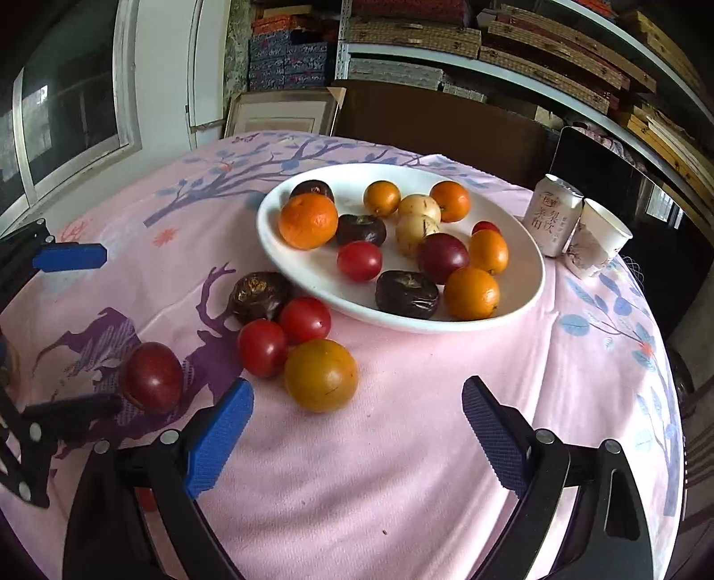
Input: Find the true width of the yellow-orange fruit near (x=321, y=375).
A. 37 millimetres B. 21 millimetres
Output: A. 37 millimetres
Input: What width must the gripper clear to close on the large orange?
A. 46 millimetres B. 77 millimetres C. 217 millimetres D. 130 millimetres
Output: A. 46 millimetres
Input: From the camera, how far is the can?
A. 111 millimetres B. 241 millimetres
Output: B. 241 millimetres
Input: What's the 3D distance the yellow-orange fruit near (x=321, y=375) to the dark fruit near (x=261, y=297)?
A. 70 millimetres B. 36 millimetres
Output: A. 70 millimetres
